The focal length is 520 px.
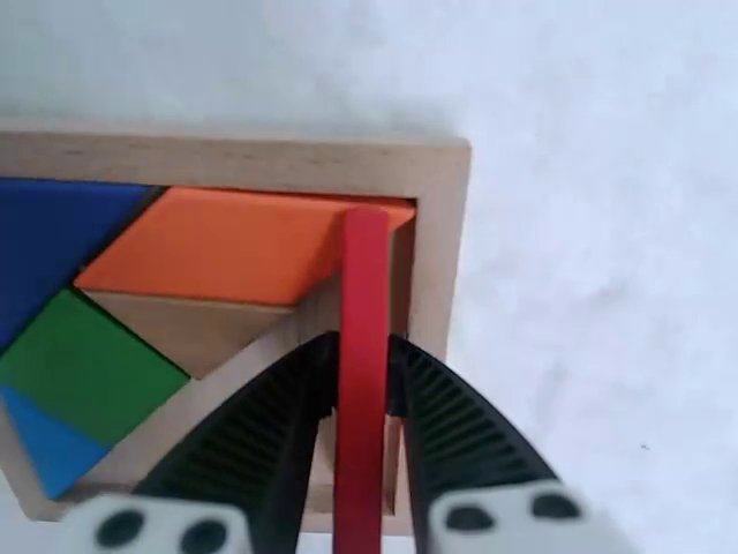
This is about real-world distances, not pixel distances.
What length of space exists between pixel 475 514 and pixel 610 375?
8.4 cm

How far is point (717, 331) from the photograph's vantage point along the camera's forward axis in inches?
5.20

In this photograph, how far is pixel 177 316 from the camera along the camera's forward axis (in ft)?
0.414

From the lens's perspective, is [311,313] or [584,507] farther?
[311,313]

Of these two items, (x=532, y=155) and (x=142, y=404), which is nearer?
(x=532, y=155)

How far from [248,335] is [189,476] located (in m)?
0.047

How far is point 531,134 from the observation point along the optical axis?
0.357 feet

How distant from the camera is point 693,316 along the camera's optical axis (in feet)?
0.427

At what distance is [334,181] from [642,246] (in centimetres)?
7.3

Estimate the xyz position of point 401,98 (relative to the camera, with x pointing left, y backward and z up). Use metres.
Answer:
(-0.008, -0.108, 0.035)

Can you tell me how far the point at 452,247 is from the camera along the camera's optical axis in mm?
116

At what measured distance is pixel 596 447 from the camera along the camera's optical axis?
0.512 feet

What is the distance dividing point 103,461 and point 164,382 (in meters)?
0.055

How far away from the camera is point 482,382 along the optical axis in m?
0.145

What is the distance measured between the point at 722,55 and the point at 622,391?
0.285ft

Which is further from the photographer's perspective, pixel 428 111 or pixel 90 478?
pixel 90 478

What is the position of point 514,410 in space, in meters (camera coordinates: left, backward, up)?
(-0.044, -0.150, -0.040)

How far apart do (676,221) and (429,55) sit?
0.218ft

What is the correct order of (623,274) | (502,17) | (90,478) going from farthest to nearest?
(90,478) → (623,274) → (502,17)

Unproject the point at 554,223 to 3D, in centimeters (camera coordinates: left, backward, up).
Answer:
(-4.3, -11.9, 1.0)

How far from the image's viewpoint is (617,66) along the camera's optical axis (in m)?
0.101

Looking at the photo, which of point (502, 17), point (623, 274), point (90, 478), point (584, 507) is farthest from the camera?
point (90, 478)

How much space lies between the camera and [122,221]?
11.4cm
